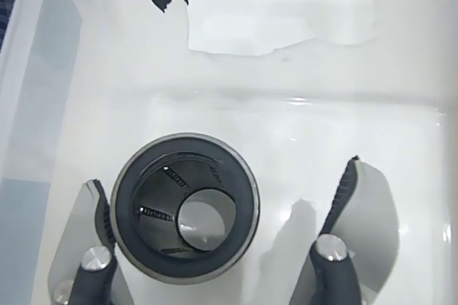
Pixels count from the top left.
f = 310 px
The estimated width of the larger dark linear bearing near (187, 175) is 4.9 cm.
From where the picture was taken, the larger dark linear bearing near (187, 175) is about 12.6 cm away.
